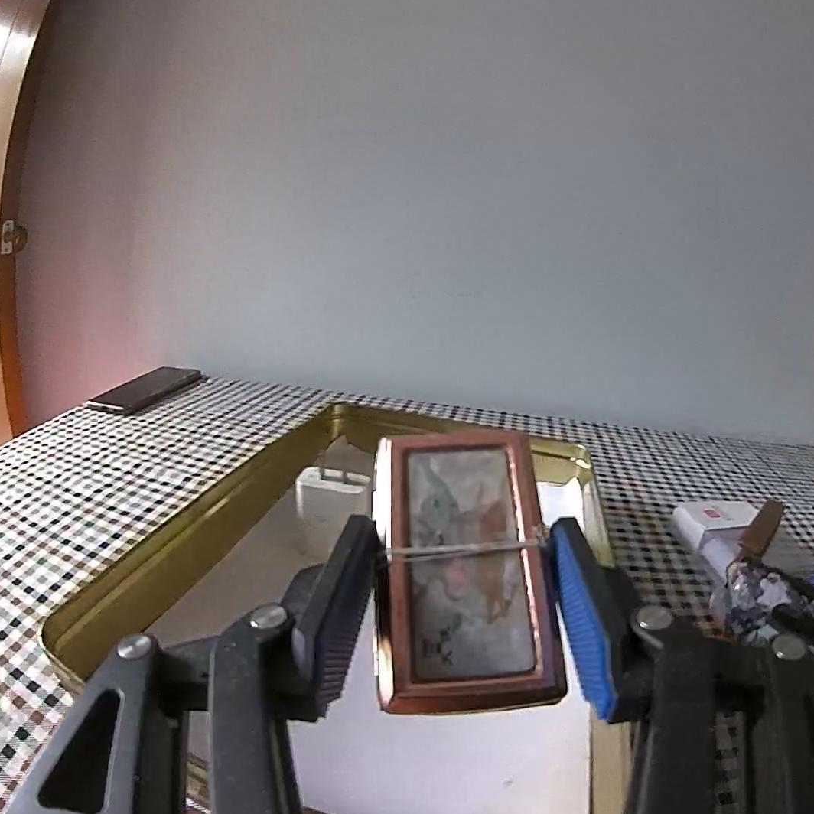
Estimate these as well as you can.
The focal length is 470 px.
The distance between the lens and the dark phone is 45.0 cm.
In reality, the copper-framed flat case is 3.6 cm wide.
The actual distance between the white charger plug at x=327, y=504 and the copper-framed flat case at x=464, y=569 is close to 14.2 cm.
Of the copper-framed flat case and the gold tin tray, the shallower in depth is the copper-framed flat case.
